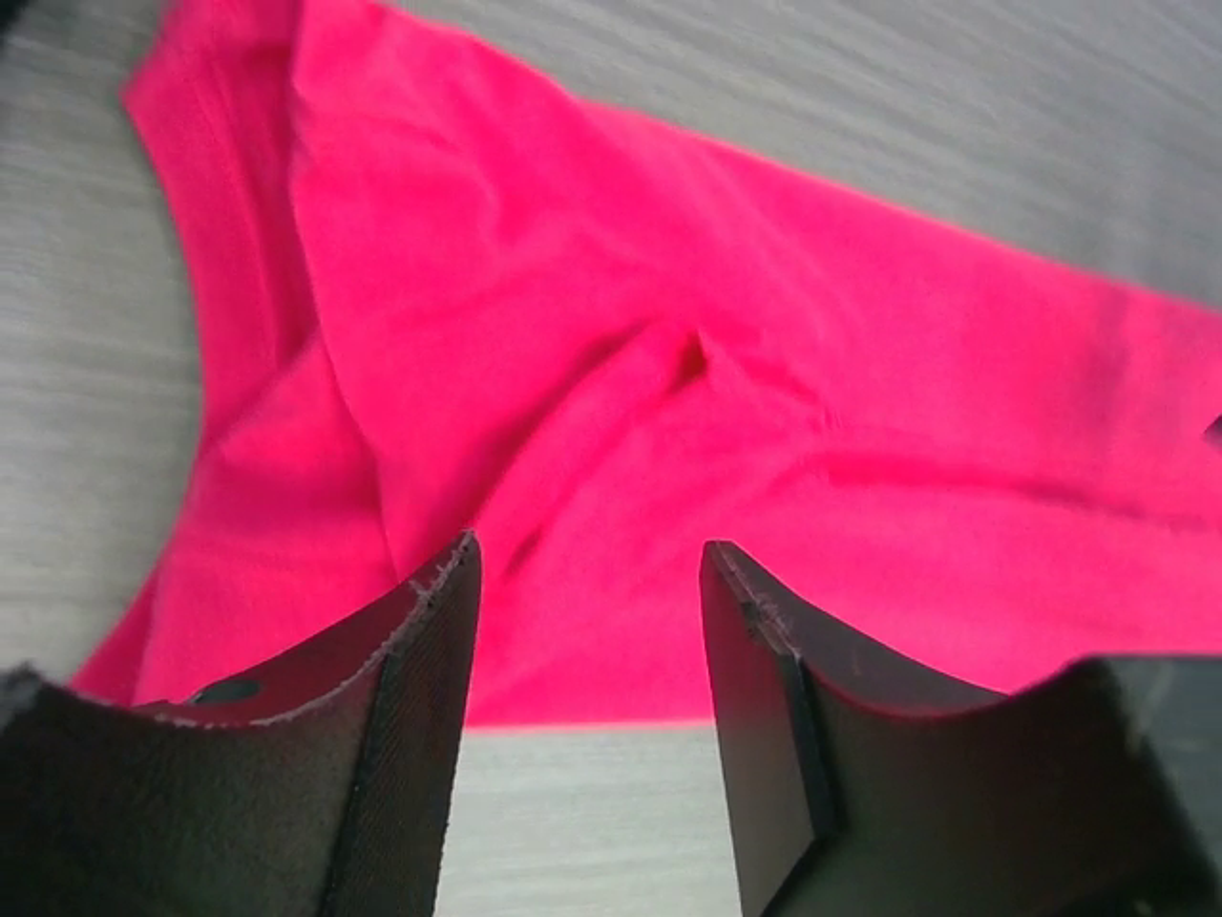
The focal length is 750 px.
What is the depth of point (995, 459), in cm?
33.7
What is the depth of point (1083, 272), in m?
0.368
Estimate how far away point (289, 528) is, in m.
0.206
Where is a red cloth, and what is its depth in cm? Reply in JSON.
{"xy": [527, 314], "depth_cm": 23.3}
